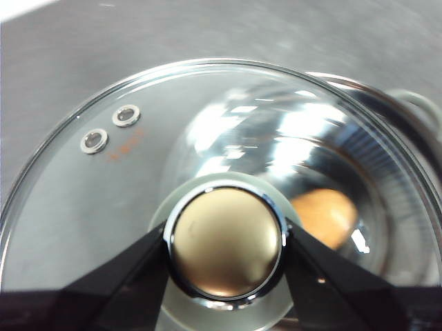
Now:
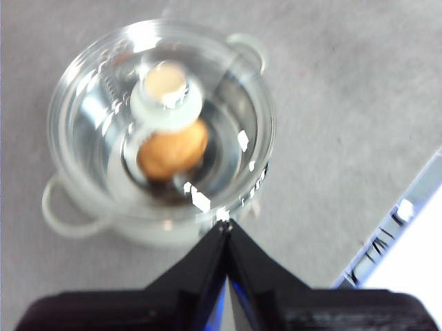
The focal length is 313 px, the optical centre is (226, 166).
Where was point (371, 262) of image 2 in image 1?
out of view
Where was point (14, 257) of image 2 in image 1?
hidden
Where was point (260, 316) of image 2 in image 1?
on the gripper
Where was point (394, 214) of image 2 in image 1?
out of view
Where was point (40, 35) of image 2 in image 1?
[141, 55]
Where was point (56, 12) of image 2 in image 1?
[161, 32]
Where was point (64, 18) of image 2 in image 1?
[169, 40]
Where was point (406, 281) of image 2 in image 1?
out of view
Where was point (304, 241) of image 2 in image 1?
out of view
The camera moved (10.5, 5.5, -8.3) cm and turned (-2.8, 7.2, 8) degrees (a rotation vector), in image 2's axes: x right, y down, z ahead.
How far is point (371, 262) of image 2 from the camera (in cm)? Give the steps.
Match in image 1: out of view, so can't triangulate
Estimated depth ~ 45.1 cm
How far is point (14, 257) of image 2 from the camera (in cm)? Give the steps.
Match in image 1: hidden, so can't triangulate
Estimated depth ~ 41.0 cm
